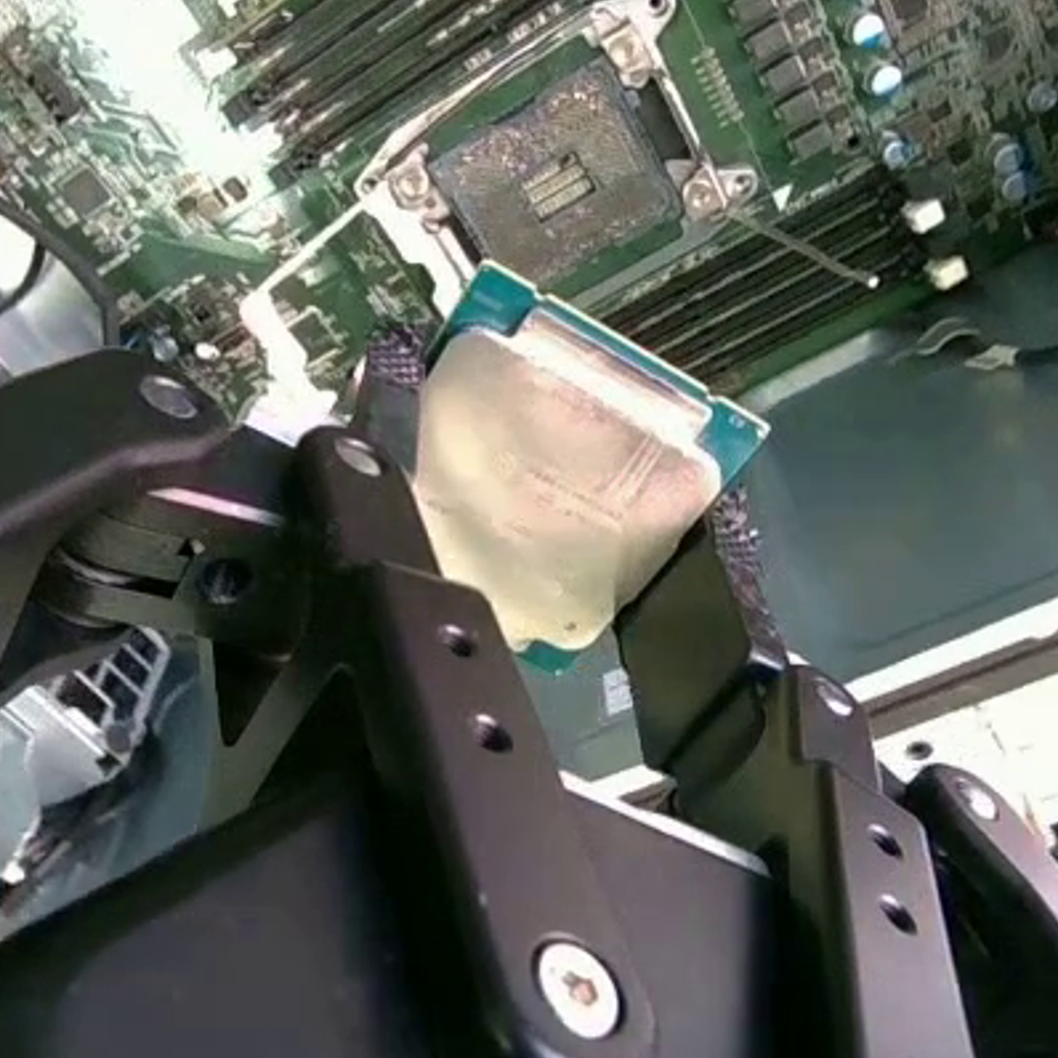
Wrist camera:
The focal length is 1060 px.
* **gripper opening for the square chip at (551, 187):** 2.2 in
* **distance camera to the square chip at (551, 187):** 12.2 in
